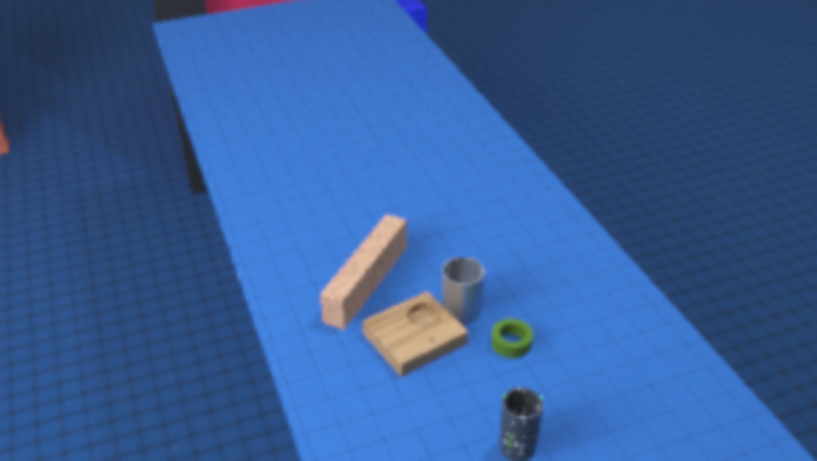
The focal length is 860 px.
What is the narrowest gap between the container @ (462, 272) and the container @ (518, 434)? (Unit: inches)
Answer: 6.8 inches
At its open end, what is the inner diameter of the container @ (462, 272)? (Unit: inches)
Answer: 1.9 inches
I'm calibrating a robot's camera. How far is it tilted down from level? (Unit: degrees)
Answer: 38 degrees
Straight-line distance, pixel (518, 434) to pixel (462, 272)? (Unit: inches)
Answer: 10.3 inches
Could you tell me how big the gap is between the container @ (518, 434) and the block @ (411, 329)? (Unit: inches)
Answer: 5.2 inches
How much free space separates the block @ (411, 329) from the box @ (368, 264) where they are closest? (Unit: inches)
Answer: 1.0 inches
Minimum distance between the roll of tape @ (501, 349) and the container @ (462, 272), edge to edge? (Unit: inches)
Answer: 1.3 inches
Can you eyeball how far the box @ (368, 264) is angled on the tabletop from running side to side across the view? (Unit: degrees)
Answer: 64 degrees
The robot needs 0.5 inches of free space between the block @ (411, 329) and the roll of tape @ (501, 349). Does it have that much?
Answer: yes
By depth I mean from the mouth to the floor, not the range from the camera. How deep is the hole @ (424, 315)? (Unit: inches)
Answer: 0.4 inches
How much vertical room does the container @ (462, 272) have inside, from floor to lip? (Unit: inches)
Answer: 2.3 inches
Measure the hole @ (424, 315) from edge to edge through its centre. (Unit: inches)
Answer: 1.7 inches
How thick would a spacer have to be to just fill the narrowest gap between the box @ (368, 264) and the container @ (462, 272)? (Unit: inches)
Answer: 3.6 inches
